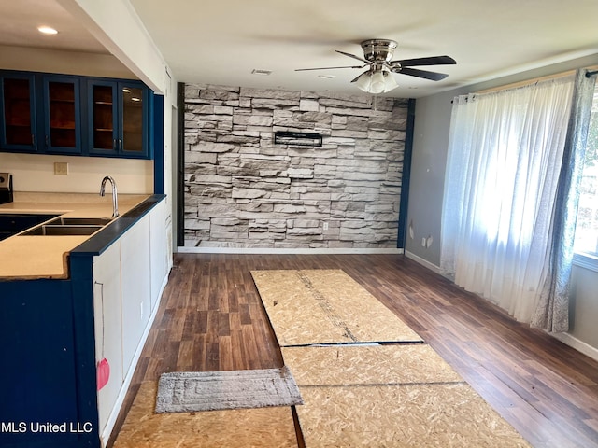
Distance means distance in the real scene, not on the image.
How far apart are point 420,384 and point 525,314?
1661 millimetres

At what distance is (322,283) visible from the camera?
16.3 feet

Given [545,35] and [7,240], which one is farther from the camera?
[545,35]

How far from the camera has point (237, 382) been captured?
272 cm

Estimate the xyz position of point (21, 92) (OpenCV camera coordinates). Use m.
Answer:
(-2.65, -1.26, 4.06)

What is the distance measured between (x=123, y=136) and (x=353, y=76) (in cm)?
255

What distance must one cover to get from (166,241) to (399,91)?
11.8 ft

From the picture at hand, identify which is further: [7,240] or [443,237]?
[443,237]

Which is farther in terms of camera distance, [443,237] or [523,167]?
[443,237]

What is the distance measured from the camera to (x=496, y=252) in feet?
14.2

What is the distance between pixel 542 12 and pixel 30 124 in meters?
4.33

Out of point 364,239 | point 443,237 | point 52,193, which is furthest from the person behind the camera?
point 364,239

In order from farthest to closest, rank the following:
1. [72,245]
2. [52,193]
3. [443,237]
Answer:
[443,237] > [52,193] > [72,245]

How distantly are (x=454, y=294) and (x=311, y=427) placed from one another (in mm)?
3039

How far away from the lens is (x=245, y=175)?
244 inches

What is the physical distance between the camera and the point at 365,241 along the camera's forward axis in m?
6.73

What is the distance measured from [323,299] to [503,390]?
1960 millimetres

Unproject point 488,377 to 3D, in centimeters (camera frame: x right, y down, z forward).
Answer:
(131, 106, 294)

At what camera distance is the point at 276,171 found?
6.27 m

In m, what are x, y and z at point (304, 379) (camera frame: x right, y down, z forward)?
(0.03, 1.02, 2.78)

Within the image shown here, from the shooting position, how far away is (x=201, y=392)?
2.58m

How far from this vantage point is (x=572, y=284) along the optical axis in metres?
3.56

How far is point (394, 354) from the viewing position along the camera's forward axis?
3199 millimetres
